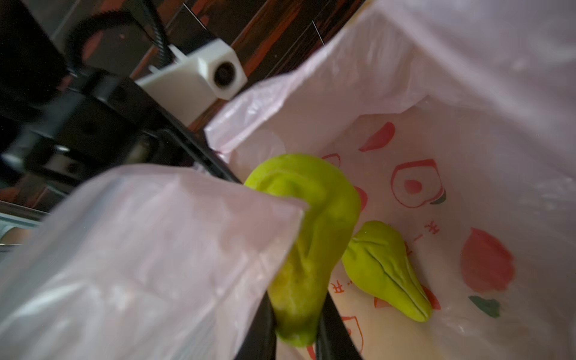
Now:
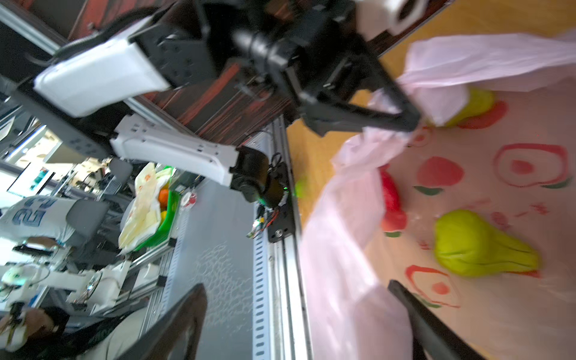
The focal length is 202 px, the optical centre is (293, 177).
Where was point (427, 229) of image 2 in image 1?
[345, 271]
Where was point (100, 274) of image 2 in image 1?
out of view
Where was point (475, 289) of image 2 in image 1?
[398, 337]
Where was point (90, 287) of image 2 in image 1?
out of view
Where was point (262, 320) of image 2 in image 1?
out of view
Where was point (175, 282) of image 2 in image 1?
out of view
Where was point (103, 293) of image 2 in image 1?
out of view
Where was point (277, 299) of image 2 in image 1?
out of view
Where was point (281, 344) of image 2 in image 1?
out of view
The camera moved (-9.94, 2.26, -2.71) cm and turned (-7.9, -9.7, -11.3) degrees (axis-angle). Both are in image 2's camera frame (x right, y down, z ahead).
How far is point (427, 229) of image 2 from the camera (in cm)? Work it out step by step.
Same point in image 1: (345, 271)
Lens distortion: small, but non-square pixels can throw off triangulation
Estimated depth ≈ 28.7 cm
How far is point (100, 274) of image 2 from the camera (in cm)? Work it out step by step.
Same point in image 1: out of view, so can't triangulate
Estimated depth ≈ 74.4 cm
